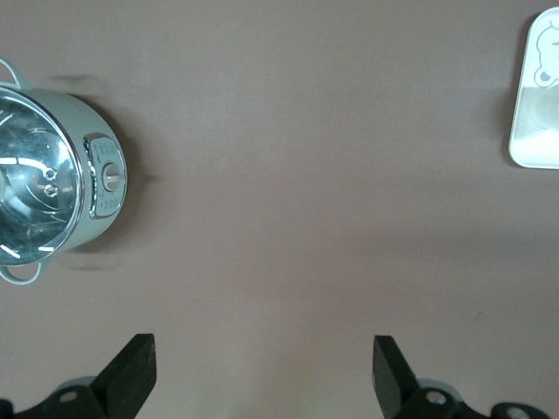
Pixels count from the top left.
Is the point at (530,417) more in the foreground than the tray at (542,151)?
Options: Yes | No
Yes
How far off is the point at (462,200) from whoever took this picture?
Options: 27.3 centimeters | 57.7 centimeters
57.7 centimeters
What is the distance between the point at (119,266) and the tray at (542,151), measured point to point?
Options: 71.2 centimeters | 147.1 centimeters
71.2 centimeters
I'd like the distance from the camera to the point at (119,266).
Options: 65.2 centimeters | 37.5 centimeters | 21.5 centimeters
65.2 centimeters
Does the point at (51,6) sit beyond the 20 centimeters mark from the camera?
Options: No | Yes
Yes
